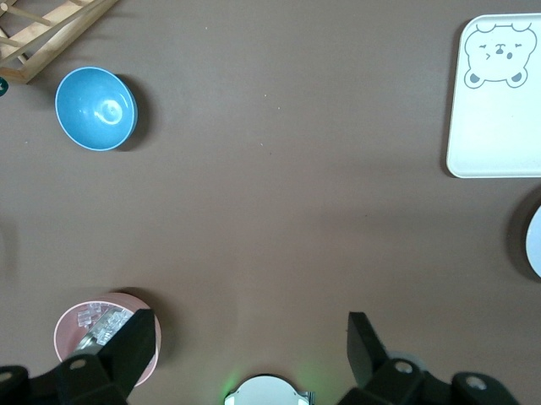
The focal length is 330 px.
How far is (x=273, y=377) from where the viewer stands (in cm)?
71.1

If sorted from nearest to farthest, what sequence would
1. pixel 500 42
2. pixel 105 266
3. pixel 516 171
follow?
pixel 500 42 → pixel 516 171 → pixel 105 266

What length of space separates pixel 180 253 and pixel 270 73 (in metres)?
0.38

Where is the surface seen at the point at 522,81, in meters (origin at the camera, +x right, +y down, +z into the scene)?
(0.426, -0.214, 0.555)

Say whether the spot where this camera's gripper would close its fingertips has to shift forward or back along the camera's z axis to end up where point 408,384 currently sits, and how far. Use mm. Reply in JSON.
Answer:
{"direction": "back", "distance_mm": 67}

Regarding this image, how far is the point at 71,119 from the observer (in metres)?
0.56

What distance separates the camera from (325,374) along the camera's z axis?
71.0cm

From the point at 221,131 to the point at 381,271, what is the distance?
411 millimetres

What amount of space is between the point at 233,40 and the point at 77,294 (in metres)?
0.60

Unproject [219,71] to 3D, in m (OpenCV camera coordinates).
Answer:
(-0.094, -0.236, 0.570)

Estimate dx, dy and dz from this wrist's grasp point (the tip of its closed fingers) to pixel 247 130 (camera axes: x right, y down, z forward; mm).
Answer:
(-37, -200, 429)

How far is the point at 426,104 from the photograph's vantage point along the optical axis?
57.1 cm

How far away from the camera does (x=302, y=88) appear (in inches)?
22.54

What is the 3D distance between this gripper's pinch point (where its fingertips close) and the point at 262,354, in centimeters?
59.8

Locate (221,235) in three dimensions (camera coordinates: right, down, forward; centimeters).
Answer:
(-10.0, 5.8, 64.3)

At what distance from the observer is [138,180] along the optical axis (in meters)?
0.62

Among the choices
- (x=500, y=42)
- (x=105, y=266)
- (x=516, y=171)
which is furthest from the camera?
(x=105, y=266)

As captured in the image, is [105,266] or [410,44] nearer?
[410,44]

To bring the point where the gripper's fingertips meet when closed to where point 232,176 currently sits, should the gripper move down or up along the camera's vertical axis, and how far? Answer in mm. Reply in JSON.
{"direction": "up", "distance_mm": 117}

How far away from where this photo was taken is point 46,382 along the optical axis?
103 millimetres

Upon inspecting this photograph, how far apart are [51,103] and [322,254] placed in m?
0.58

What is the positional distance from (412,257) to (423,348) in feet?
0.69

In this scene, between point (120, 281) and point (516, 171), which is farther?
point (120, 281)

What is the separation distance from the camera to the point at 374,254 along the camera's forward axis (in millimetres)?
641

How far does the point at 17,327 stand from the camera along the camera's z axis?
70.8 cm

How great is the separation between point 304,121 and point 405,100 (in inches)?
7.04

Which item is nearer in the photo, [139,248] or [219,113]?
[219,113]
